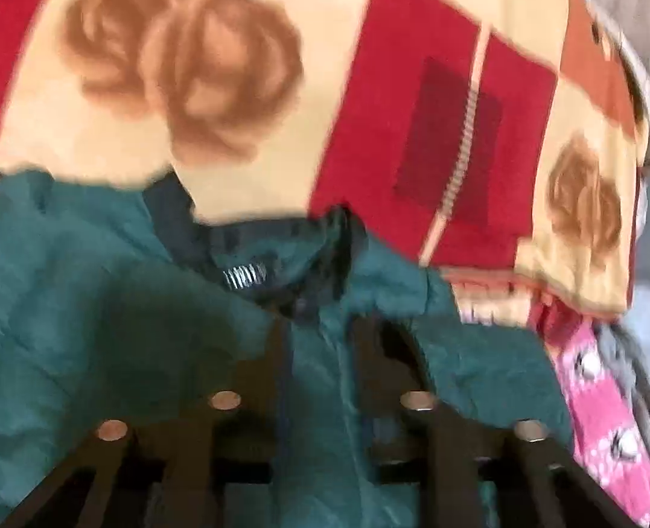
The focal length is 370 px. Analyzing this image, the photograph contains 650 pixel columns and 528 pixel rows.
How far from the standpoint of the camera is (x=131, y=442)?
0.067 meters

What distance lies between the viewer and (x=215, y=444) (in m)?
0.070

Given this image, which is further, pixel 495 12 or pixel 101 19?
pixel 495 12

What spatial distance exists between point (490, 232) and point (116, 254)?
1.176 feet

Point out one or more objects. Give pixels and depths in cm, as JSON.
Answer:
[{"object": "jacket", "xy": [52, 308], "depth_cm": 15.2}]

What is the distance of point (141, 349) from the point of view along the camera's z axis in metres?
0.168

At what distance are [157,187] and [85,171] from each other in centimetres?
6.2

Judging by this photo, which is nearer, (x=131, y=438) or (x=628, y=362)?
(x=131, y=438)

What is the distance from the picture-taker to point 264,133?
0.270 metres

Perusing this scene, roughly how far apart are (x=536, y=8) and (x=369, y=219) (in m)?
0.341

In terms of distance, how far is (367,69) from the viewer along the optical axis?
0.282 m

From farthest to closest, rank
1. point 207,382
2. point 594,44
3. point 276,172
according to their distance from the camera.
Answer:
point 594,44
point 276,172
point 207,382

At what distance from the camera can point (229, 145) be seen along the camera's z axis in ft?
0.869

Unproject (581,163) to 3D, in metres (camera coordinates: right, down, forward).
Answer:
(0.339, -0.128, 0.394)

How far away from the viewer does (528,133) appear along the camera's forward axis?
0.365 meters

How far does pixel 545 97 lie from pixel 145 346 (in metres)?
0.467

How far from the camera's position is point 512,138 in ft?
1.181

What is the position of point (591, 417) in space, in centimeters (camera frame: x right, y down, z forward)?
(35.2, 20.8, 37.0)
